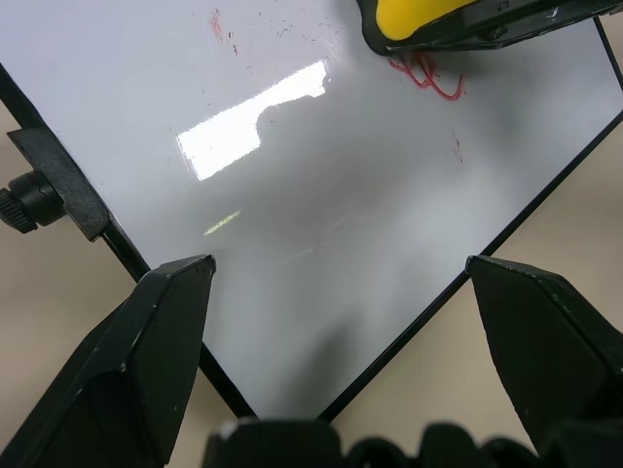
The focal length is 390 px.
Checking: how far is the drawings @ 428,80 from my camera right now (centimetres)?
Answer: Approximately 16 cm
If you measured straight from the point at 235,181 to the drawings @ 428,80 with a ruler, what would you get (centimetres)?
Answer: Approximately 10 cm
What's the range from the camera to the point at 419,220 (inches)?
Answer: Approximately 6 in
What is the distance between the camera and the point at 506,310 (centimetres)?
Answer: Approximately 9 cm
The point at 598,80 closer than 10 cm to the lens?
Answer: Nope
